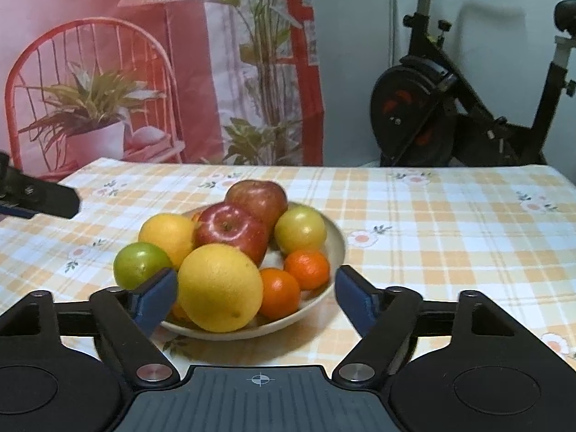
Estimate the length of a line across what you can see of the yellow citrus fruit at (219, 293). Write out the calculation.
Actual size ≈ 5.9 cm
Opposite edges: (219, 332), (221, 243)
Size in the image = sqrt((221 - 219)^2 + (332 - 243)^2) = 89 px
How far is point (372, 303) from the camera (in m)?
0.09
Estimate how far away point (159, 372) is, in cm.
5.7
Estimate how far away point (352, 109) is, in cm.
157.3
